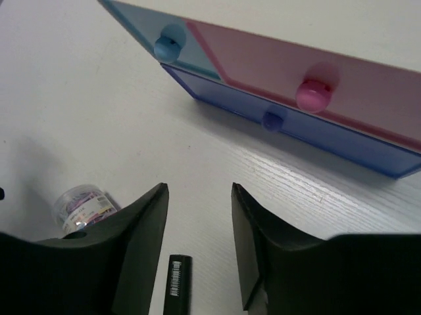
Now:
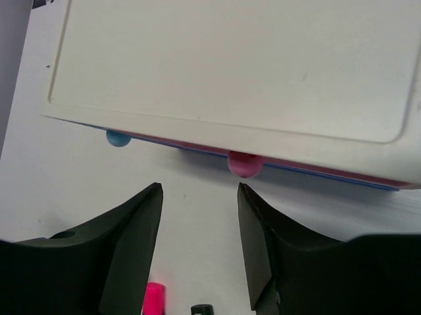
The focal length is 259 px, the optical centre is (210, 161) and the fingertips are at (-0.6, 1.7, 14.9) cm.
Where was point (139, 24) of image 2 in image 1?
out of view
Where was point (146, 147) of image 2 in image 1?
[156, 90]
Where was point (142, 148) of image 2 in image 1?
[152, 90]
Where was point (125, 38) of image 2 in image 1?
out of view
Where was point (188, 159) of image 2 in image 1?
[202, 111]
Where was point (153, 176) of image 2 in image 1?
[159, 121]
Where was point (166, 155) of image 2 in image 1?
[178, 103]
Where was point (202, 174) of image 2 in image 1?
[213, 130]
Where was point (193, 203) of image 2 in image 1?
[196, 155]
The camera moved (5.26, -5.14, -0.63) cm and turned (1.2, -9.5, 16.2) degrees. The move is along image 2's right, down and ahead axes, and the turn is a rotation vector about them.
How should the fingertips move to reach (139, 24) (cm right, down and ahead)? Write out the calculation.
Same point in image 1: out of view, so can't triangulate
Depth ≈ 13.9 cm
Right of the camera ≈ -3.9 cm
Down from the camera ≈ -7.5 cm
Offset = (right, down, depth) − fingertips = (-3.9, -7.5, 13.9) − (-0.6, 1.7, 14.9) = (-3.3, -9.2, -1.0) cm
Between the fingers? no
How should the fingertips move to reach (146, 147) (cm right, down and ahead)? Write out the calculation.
Same point in image 1: (156, 90)
Lens distortion: small
Corrected for the turn = (156, 90) rotated by (-1.2, 9.5, -16.2) degrees = (183, 109)
Parallax in y = 109 − 147 = -38 px
Pixels from centre = 109 − 161 = -52 px
Depth = (focal length × move down − pixels from centre × move ahead) ÷ parallax = (259 × (-5.14) − (-52) × (-0.63)) ÷ (-38) = (-1331.26 − 32.76) ÷ (-38) = -1364.02 ÷ (-38) = 35.9 cm
Right of the camera = (x − centre x) × depth ÷ focal length = (146 − 210) × 35.9 ÷ 259 = -8.9 cm
Down from the camera = (y − centre y) × depth ÷ focal length = (147 − 161) × 35.9 ÷ 259 = -1.9 cm
Offset = (right, down, depth) − fingertips = (-8.9, -1.9, 35.9) − (-0.6, 1.7, 14.9) = (-8.3, -3.6, 21.0) cm
Between the fingers? no
